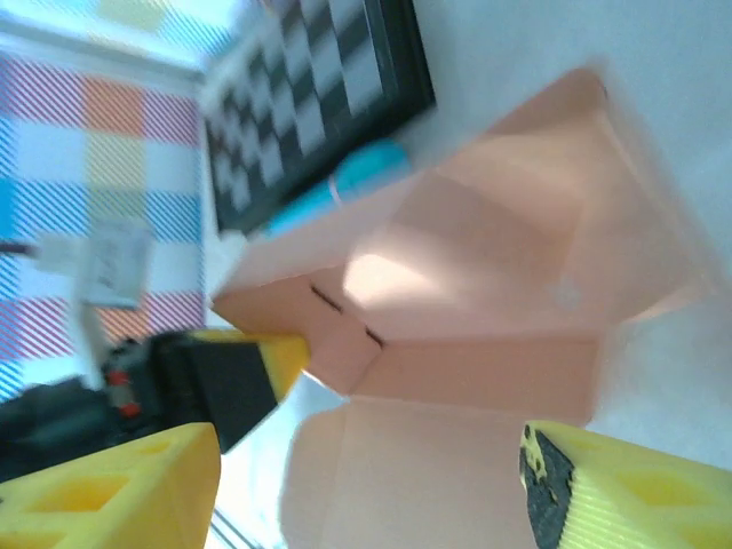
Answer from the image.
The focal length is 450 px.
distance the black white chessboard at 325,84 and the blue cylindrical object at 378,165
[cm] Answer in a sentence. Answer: The distance separating the black white chessboard at 325,84 and the blue cylindrical object at 378,165 is roughly 10.9 cm.
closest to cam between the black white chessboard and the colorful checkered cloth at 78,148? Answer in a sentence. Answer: Comparing the black white chessboard and the colorful checkered cloth at 78,148, the smaller distance from the camera belongs to the black white chessboard.
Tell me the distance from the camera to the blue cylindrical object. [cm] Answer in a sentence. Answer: From where the picture was taken, the blue cylindrical object is about 36.0 cm away.
